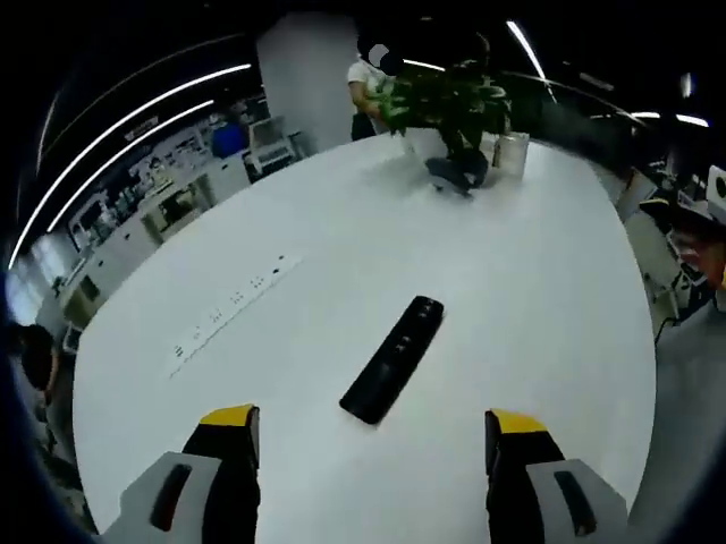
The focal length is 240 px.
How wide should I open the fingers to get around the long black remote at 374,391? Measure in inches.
Around 1.6 in
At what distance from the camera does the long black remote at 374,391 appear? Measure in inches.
Around 7.9 in
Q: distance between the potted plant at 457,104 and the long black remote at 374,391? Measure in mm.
Around 572 mm
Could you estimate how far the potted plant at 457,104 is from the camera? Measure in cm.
Around 39.1 cm
